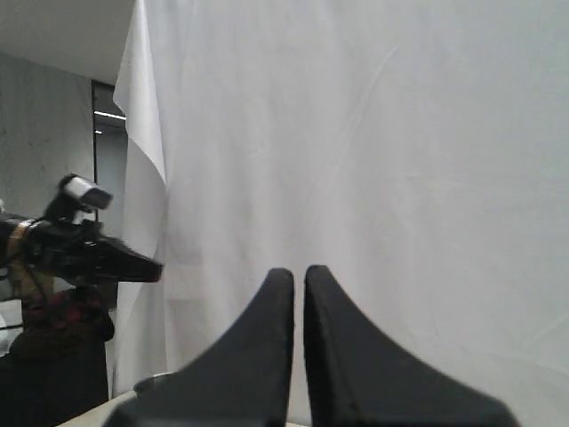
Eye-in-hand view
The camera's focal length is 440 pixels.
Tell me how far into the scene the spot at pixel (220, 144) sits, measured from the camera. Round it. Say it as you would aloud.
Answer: ninety-one centimetres
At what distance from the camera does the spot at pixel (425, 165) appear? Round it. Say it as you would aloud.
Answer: seventy-two centimetres
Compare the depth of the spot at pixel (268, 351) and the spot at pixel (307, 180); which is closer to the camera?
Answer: the spot at pixel (268, 351)
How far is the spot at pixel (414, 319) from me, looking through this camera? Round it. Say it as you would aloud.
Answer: seventy-three centimetres
